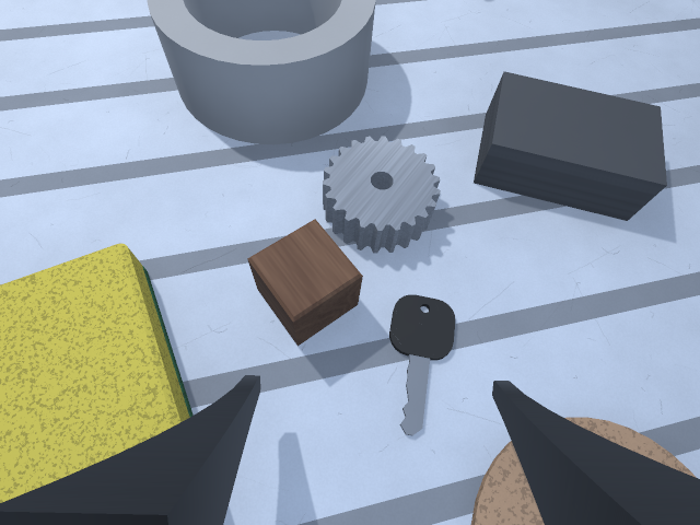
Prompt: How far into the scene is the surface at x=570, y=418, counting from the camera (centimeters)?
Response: It's roughly 16.8 centimeters from the lens.

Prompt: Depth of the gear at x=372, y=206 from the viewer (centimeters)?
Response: I'd say 19.0 centimeters.

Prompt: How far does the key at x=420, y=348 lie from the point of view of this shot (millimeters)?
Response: Around 179 millimeters.

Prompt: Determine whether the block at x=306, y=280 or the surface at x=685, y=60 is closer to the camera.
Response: The block at x=306, y=280, by the look of it.

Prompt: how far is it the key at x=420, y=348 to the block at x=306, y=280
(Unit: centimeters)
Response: Somewhere around 5.6 centimeters.

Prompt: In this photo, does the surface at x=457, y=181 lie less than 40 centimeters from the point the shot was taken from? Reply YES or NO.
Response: YES.

